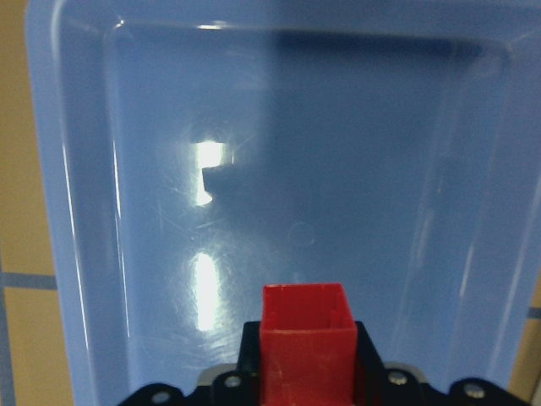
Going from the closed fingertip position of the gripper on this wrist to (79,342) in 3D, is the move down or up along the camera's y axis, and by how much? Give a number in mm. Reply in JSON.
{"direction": "down", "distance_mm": 27}

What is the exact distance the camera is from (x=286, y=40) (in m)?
0.219

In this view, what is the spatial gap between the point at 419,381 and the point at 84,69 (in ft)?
0.699

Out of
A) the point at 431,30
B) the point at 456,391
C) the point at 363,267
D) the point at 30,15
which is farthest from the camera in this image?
the point at 363,267

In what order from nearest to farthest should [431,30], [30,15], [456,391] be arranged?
[456,391] → [30,15] → [431,30]

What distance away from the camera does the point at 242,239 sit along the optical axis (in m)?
0.252

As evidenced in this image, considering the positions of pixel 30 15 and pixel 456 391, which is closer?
pixel 456 391

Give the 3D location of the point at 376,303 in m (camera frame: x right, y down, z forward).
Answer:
(0.071, 0.070, 0.270)

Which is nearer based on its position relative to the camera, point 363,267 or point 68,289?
point 68,289

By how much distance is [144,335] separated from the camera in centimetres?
26.9

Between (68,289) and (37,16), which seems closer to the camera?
(37,16)

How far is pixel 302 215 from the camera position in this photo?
9.79 inches

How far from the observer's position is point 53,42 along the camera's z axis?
192 mm

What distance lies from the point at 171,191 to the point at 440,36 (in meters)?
0.181

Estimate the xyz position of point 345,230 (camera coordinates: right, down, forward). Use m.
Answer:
(0.046, 0.018, 0.253)

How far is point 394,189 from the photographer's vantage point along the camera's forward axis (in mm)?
247

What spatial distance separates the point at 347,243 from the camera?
255mm

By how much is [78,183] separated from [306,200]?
13.3 cm

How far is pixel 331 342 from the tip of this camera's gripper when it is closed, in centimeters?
3.3

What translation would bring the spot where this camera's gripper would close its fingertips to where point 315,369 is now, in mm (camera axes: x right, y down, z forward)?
(2, -2, -29)

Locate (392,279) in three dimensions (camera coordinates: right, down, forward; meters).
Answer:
(0.080, 0.052, 0.265)

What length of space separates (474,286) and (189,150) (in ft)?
0.680

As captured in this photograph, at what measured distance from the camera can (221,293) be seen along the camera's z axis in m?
0.262

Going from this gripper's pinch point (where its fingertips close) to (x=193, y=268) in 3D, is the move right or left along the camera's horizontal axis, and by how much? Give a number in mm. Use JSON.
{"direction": "left", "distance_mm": 64}

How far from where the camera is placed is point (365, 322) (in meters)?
0.275

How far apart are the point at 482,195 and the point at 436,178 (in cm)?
3.3

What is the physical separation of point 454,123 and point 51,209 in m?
0.238
